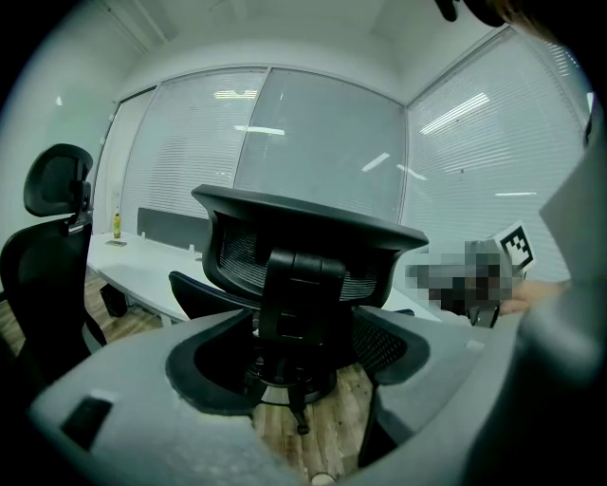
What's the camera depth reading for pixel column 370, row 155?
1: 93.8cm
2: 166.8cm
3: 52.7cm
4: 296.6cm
1
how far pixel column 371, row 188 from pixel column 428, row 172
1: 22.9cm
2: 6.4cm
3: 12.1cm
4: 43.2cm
4
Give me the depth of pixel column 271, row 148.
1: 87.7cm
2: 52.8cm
1
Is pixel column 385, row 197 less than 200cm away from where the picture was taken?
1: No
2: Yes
2
